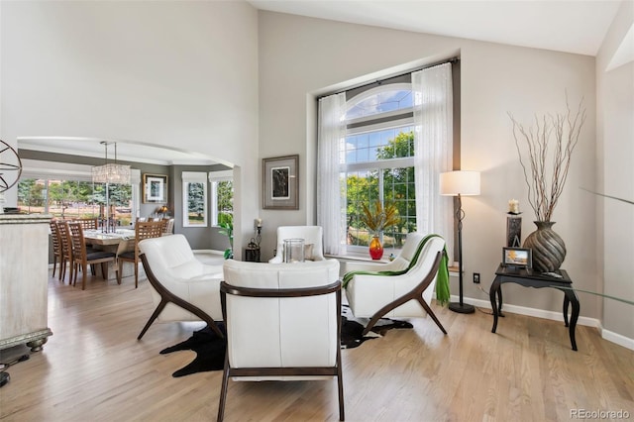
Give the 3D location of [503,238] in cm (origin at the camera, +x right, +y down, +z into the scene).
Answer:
(211, 31, 337)

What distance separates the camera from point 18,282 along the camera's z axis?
7.98ft

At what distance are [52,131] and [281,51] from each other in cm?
358

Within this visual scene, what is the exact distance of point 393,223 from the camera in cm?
430

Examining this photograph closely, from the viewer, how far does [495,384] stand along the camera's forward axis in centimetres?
200

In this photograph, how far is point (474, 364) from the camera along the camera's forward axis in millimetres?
2256

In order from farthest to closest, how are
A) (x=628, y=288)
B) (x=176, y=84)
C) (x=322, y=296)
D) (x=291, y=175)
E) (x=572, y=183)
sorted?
(x=291, y=175), (x=176, y=84), (x=572, y=183), (x=628, y=288), (x=322, y=296)

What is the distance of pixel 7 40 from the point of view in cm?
285

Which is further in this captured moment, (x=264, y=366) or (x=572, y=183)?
(x=572, y=183)

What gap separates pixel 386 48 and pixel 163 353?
446cm

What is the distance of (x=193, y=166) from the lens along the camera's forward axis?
316 inches

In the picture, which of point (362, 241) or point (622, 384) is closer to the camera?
point (622, 384)

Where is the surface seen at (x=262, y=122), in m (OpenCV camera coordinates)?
(-1.00, -1.62, 5.44)

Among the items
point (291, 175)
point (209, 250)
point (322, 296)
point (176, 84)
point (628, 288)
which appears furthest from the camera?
point (209, 250)

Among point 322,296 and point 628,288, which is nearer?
point 322,296

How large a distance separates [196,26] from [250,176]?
2.41 meters

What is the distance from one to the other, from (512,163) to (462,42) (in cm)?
159

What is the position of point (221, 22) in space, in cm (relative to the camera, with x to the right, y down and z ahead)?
(-155, -306, 484)

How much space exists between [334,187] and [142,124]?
2.84 m

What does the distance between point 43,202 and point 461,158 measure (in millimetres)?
7867

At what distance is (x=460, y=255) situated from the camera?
3430mm

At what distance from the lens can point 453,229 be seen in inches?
149

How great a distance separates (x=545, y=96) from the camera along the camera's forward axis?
314cm
